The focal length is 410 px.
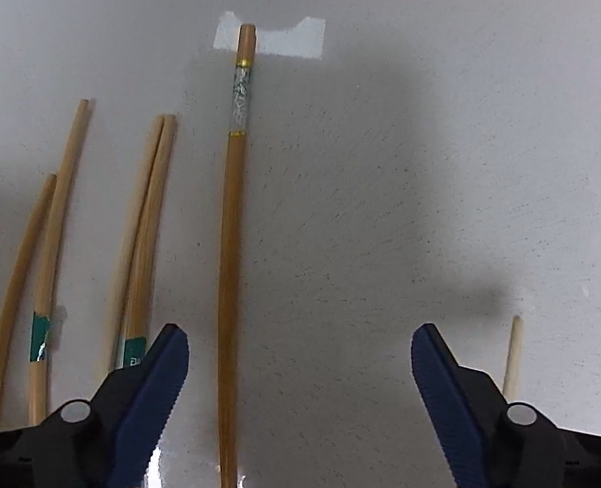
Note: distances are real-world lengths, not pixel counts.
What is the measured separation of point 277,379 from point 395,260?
6.2 centimetres

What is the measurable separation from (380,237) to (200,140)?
0.263 ft

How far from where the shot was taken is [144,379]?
86 mm

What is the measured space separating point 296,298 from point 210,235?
40mm

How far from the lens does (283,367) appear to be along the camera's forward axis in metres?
0.143

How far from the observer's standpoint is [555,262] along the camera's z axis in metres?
0.155

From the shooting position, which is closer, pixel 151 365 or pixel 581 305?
pixel 151 365

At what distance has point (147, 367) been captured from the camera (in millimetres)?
90

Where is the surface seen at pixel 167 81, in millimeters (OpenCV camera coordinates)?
(-58, -70, 160)

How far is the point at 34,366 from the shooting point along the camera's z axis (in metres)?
0.134

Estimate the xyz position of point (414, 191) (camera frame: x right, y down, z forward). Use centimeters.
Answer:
(4.5, -2.1, 15.7)

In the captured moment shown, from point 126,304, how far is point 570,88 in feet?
0.780

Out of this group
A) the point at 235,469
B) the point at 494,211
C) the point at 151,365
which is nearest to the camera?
the point at 151,365

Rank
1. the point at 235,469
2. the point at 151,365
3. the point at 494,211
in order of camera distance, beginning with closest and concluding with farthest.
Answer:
the point at 151,365, the point at 235,469, the point at 494,211

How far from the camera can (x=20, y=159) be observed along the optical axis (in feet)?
0.496

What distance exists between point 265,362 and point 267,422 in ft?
0.074

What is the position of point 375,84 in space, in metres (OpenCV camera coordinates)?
(0.032, -0.068, 0.164)

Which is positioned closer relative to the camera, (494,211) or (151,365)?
(151,365)

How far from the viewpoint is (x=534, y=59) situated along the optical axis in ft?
0.569

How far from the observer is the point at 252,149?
0.156 m

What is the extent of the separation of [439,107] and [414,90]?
13 mm

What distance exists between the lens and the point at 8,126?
0.154m
